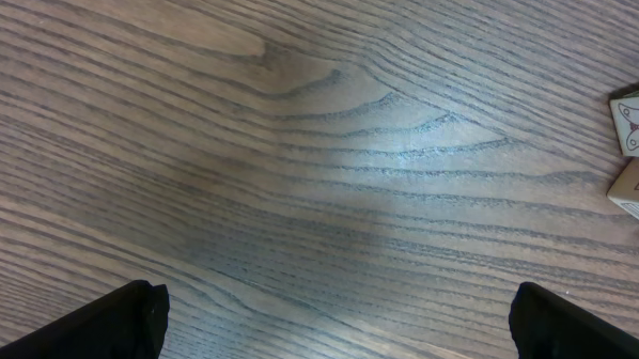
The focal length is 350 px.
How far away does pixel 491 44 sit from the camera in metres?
0.17

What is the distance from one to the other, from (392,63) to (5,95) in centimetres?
19.7

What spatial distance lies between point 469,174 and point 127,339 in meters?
0.16

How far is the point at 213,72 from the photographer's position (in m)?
0.18

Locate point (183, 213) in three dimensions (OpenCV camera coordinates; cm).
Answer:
(-7.2, 1.8, 18.3)

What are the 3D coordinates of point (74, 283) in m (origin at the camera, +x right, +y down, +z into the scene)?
(-0.132, 0.056, 0.187)

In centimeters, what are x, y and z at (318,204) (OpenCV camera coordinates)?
(0.0, 1.3, 18.3)

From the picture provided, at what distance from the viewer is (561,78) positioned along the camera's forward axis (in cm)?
17.6

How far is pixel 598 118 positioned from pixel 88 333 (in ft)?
0.76

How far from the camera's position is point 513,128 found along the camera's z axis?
179 millimetres

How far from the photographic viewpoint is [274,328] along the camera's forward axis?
0.624 ft

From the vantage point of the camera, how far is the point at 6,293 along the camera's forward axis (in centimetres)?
18.8

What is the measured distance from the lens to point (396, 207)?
18.3 centimetres

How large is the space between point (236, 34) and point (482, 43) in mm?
124

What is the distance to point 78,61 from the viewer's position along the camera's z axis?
0.17 m

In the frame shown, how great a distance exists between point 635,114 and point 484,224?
0.09 metres

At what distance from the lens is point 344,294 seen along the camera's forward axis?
0.19 meters

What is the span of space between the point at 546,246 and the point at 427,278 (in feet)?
0.22
